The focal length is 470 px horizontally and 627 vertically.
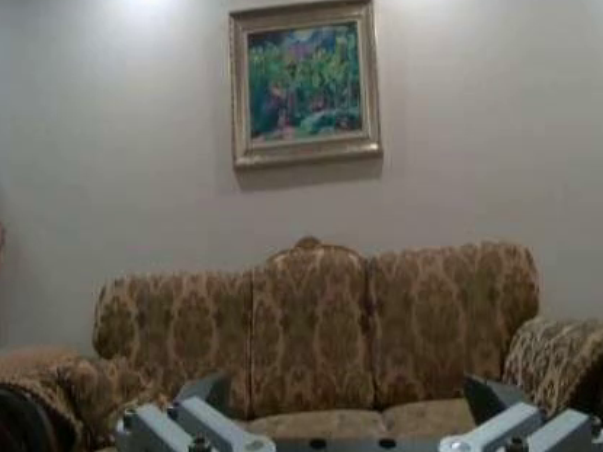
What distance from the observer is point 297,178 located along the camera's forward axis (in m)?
2.560

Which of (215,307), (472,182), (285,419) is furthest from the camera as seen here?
(472,182)

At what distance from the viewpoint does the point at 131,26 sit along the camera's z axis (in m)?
2.731

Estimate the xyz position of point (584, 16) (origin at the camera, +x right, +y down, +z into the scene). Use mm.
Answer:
(1534, -849, 2495)

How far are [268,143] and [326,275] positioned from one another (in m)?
0.708

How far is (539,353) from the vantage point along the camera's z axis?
1698mm

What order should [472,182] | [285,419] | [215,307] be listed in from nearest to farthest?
[285,419] → [215,307] → [472,182]

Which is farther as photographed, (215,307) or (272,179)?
(272,179)

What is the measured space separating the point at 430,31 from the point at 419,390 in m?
1.461

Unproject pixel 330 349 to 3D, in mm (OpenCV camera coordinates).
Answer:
(132, 413, 2103)

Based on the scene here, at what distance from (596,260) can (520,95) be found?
754 millimetres

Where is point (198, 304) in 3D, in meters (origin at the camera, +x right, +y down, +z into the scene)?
(-0.480, 0.276, 2.227)

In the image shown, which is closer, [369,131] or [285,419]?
[285,419]

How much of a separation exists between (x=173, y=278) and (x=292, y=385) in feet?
2.279

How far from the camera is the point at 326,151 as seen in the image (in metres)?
2.545

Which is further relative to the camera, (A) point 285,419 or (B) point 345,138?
(B) point 345,138

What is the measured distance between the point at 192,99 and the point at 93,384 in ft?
4.306

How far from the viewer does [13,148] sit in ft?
8.936

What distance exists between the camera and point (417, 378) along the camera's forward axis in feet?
6.601

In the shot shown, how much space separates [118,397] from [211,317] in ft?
1.671

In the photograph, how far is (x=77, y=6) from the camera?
109.26 inches

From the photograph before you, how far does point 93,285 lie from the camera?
2593mm

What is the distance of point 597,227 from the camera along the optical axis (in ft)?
7.824
